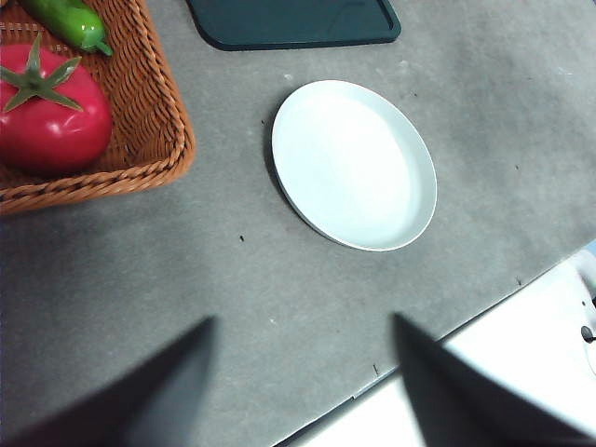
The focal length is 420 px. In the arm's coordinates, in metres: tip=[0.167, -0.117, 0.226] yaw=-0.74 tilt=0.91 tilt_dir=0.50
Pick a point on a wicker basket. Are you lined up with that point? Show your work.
Wicker basket: pixel (150, 153)
Spot straight below the gripper: (193, 397)
Offset right in the picture ≈ -0.058 m
Offset up in the picture ≈ 0.163 m
Picture right, in the arm's axes = (cos(yaw), sin(yaw)) = (cos(-0.74), sin(-0.74)) = (0.738, -0.674)
Picture up, in the arm's axes = (-sin(yaw), cos(yaw)) = (0.674, 0.738)
Move = offset right * picture right + offset up * picture up = -0.058 * (0.738, -0.674) + 0.163 * (0.674, 0.738) = (0.067, 0.159) m
Goal = tip + move = (0.167, -0.117) + (0.067, 0.159) = (0.234, 0.042) m
Distance to move = sqrt(0.067^2 + 0.159^2) = 0.173 m
Lined up (within 0.02 m)? 0.173 >= 0.02, so no
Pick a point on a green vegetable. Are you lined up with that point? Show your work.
Green vegetable: pixel (69, 19)
Spot straight below the gripper: (193, 397)
Offset right in the picture ≈ -0.130 m
Offset up in the picture ≈ 0.249 m
Picture right, in the arm's axes = (cos(yaw), sin(yaw)) = (cos(-0.74), sin(-0.74)) = (0.738, -0.674)
Picture up, in the arm's axes = (-sin(yaw), cos(yaw)) = (0.674, 0.738)
Move = offset right * picture right + offset up * picture up = -0.130 * (0.738, -0.674) + 0.249 * (0.674, 0.738) = (0.072, 0.271) m
Goal = tip + move = (0.167, -0.117) + (0.072, 0.271) = (0.239, 0.154) m
Distance to move = sqrt(0.072^2 + 0.271^2) = 0.280 m
Lined up (within 0.02 m)? 0.280 >= 0.02, so no
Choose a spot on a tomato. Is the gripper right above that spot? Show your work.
Tomato: pixel (48, 139)
Spot straight below the gripper: (193, 397)
Offset right in the picture ≈ -0.112 m
Offset up in the picture ≈ 0.130 m
Picture right, in the arm's axes = (cos(yaw), sin(yaw)) = (cos(-0.74), sin(-0.74)) = (0.738, -0.674)
Picture up, in the arm's axes = (-sin(yaw), cos(yaw)) = (0.674, 0.738)
Move = offset right * picture right + offset up * picture up = -0.112 * (0.738, -0.674) + 0.130 * (0.674, 0.738) = (0.005, 0.171) m
Goal = tip + move = (0.167, -0.117) + (0.005, 0.171) = (0.172, 0.054) m
Distance to move = sqrt(0.005^2 + 0.171^2) = 0.171 m
Lined up (within 0.02 m)? 0.171 >= 0.02, so no
